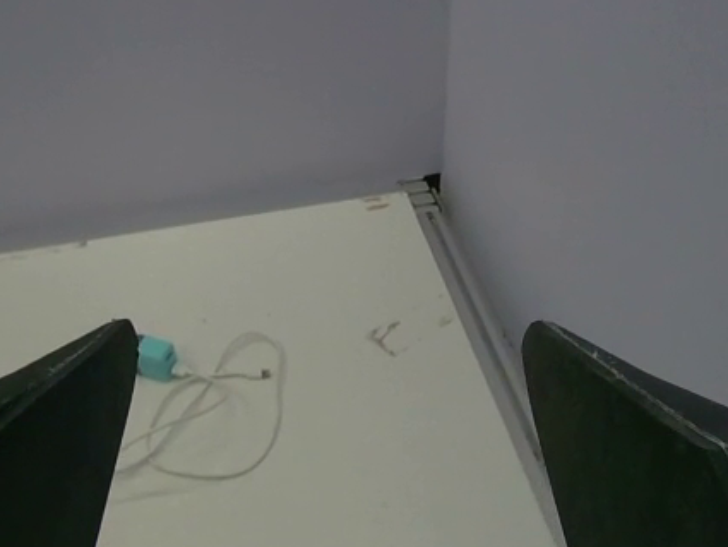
Tell me how far into the scene the surface at [427, 103] sits, measured from the camera. Answer: 0.901 m
Tell me how far into the scene the surface at [281, 54] sits, measured from the camera. Answer: 0.812 m
Tell me how far into the scene the surface at [504, 410] sits, measured from the camera. Answer: 0.674 m
Tell me how far into the scene the surface at [590, 276] sits, measured from the camera. Answer: 0.574 m
Tell me how far into the scene the surface at [110, 156] sits, measured from the camera. Answer: 0.852 m
Tell me how far into the scene the surface at [598, 4] sits, measured from the camera. Answer: 0.498 m
Tell me how far into the scene the surface at [184, 331] sits, measured from the camera. Answer: 0.760 m
Estimate the true distance between the surface at [110, 156] and the surface at [590, 276]. Answer: 0.607 m
